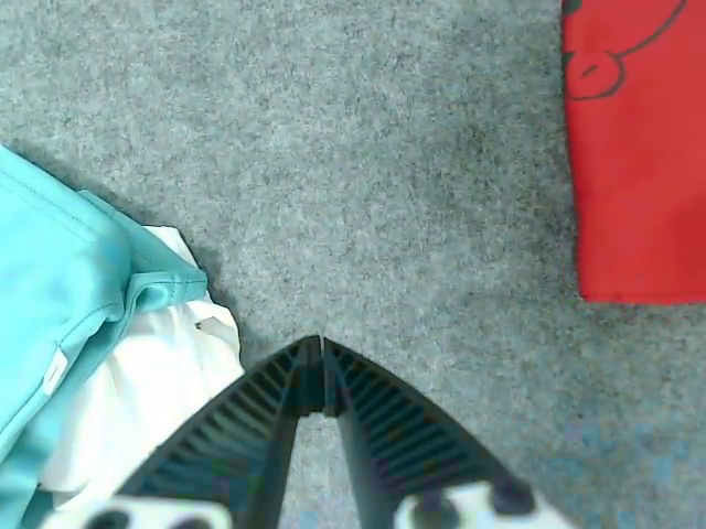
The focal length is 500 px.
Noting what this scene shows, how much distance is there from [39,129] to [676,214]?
12.34 inches

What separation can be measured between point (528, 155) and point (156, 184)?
188mm

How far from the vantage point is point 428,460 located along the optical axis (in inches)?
3.45

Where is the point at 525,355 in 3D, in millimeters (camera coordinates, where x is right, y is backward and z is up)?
(87, -250, -45)

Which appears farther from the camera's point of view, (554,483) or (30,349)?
(554,483)

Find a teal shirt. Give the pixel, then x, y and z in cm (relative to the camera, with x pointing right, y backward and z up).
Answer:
(54, 287), at (-12.5, -21.1, -0.9)

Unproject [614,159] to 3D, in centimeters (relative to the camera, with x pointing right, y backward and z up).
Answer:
(12.0, -22.8, 4.9)

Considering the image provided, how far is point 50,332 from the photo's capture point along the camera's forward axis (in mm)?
202

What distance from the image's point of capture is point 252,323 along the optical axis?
10.11 inches

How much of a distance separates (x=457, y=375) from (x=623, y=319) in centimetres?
8.6

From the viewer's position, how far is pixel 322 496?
25.7 centimetres

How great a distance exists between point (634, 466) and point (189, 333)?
0.752ft

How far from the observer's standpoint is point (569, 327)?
0.248 metres

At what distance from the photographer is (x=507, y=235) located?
0.809ft

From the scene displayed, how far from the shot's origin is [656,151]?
22.5 centimetres

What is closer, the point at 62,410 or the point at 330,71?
the point at 62,410

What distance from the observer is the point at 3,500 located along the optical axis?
196mm

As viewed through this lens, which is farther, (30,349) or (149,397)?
(149,397)
